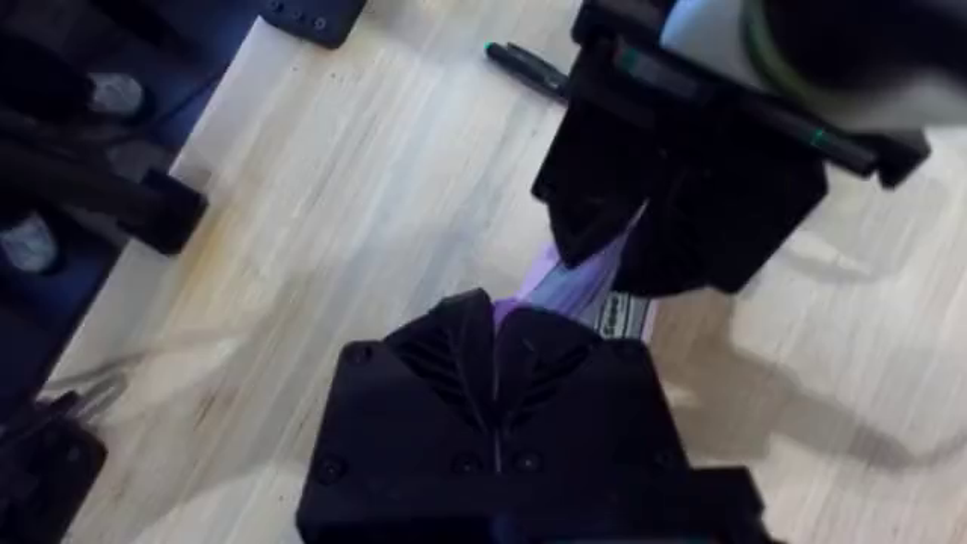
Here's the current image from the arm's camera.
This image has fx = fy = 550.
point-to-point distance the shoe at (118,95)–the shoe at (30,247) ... 420 millimeters
